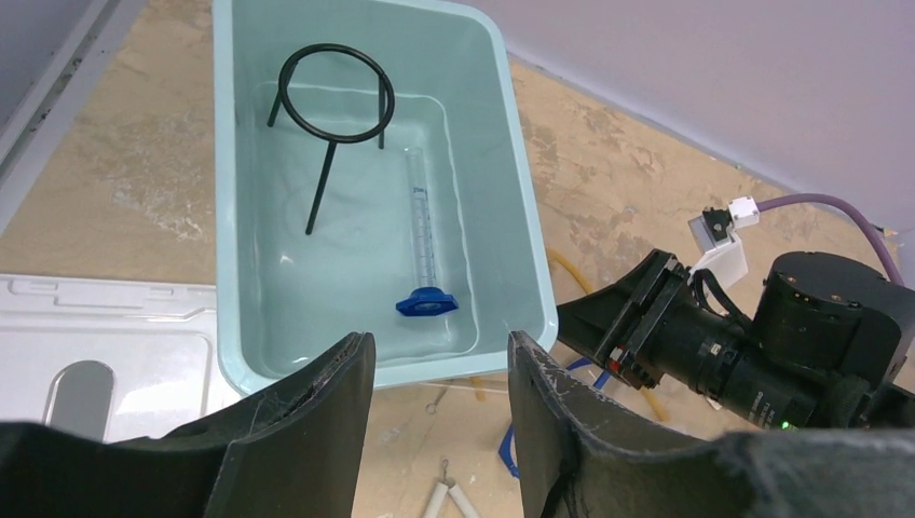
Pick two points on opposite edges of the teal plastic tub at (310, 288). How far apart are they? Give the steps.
Real size: about 21.0 cm
Edge pixels: (216, 197), (532, 191)
Size in the image = sqrt((532 - 216)^2 + (197 - 191)^2) = 316 px
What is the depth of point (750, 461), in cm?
3.2
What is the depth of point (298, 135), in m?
0.444
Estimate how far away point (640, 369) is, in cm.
35.2
